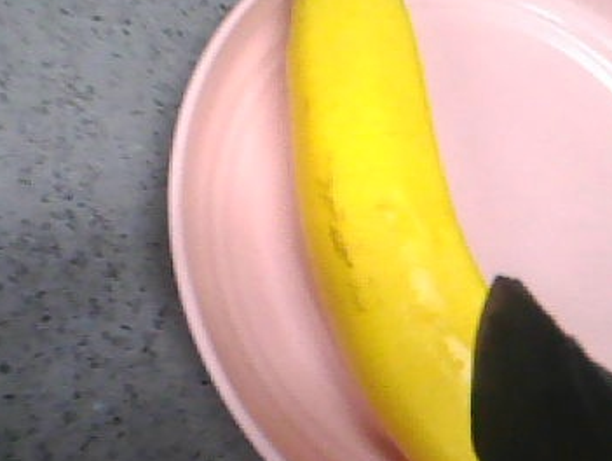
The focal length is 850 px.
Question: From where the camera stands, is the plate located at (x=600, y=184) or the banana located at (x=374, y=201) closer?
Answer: The banana.

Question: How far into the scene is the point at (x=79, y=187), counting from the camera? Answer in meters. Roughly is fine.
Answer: Around 0.24 m.

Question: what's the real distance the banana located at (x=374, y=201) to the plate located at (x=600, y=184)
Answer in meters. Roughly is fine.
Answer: Around 0.10 m.

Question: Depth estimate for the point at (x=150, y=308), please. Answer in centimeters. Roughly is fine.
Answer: Around 24 cm.

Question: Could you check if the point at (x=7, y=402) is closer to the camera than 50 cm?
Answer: Yep.

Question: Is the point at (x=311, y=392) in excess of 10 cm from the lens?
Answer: Yep.

